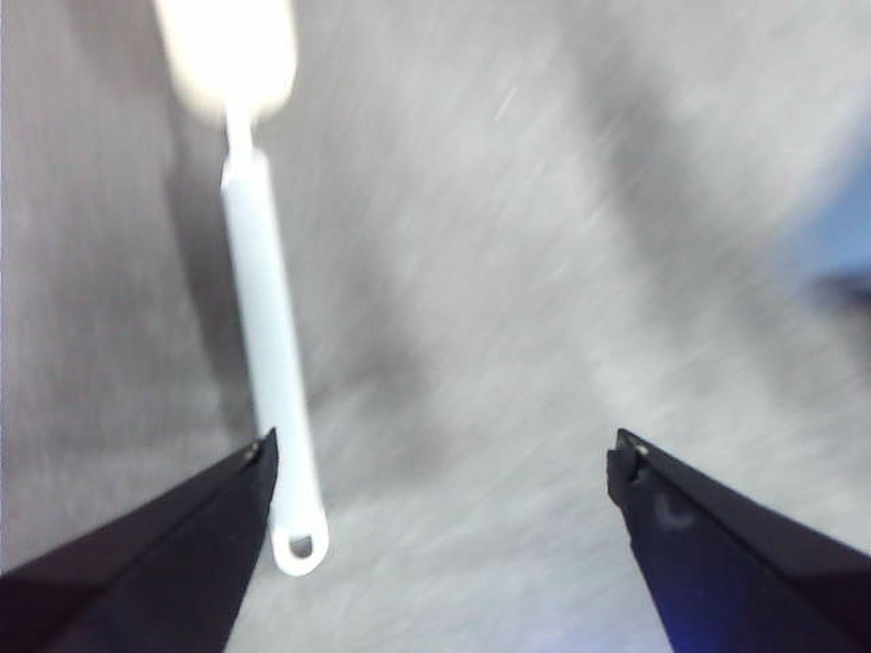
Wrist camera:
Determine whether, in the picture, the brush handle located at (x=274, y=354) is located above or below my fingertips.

above

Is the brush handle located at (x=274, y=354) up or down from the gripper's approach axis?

down

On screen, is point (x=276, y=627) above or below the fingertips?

below

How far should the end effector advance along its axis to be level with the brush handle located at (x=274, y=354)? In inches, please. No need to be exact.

5

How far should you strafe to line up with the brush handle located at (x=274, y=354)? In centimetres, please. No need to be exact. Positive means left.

7

